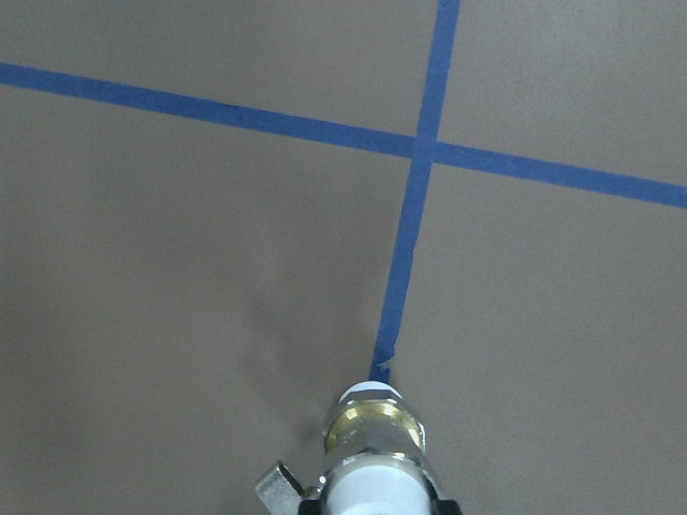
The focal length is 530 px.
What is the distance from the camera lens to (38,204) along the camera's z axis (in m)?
0.256

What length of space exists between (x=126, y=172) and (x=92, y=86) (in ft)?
0.145

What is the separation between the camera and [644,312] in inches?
9.97

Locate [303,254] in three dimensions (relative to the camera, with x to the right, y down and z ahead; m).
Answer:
(-0.042, -0.001, 0.255)

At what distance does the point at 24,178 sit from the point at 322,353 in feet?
0.557

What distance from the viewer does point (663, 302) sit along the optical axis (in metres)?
0.253

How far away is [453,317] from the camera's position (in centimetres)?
25.5

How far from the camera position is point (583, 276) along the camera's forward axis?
0.253m

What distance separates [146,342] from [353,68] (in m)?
0.168

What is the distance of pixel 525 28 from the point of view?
0.248 m

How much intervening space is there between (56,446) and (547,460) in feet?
0.805

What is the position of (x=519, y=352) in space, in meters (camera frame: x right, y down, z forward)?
(0.063, 0.046, 0.255)

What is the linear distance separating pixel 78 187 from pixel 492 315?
21.1 cm

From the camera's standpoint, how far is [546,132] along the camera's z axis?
0.250 m

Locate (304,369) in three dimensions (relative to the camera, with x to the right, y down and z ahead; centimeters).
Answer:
(-4.2, 5.5, 25.8)

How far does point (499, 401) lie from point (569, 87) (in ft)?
0.509

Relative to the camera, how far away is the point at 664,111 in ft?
0.816

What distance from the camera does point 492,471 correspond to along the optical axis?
25.8 centimetres
